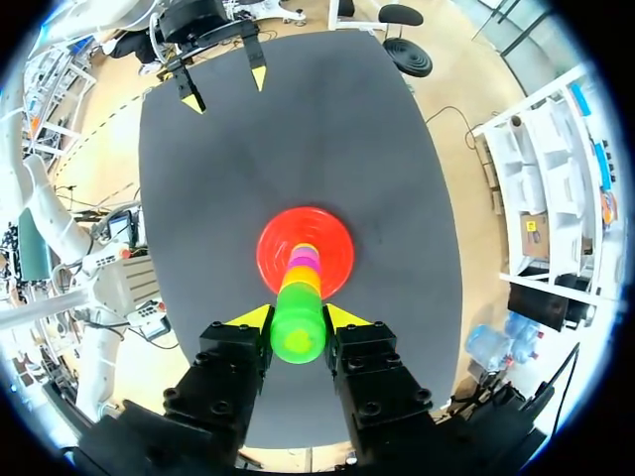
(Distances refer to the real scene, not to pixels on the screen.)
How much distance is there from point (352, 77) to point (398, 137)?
170mm

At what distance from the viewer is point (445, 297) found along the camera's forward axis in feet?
1.195

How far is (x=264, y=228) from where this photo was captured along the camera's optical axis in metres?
0.379

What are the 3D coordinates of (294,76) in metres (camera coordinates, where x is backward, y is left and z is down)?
(-0.369, 0.026, -0.341)

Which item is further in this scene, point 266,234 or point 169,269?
point 169,269

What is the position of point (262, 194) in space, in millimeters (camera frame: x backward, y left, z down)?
(-379, 80, -69)

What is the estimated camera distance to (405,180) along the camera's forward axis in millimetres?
365

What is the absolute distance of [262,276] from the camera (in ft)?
1.172

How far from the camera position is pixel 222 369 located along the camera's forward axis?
0.208 ft

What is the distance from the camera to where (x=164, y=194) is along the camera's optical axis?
38.8cm

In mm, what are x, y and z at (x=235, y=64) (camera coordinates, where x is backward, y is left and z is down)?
(-373, 173, -412)

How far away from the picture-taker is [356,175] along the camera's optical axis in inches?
14.58

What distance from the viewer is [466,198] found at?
3.481 feet

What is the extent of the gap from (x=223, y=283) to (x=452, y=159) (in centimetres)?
143.0

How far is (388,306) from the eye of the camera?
1.219 feet

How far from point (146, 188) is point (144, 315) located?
0.351m

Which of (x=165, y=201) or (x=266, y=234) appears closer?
(x=266, y=234)

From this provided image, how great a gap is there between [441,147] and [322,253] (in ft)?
4.089

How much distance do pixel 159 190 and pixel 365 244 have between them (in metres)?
0.459

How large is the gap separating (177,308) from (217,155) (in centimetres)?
35.3
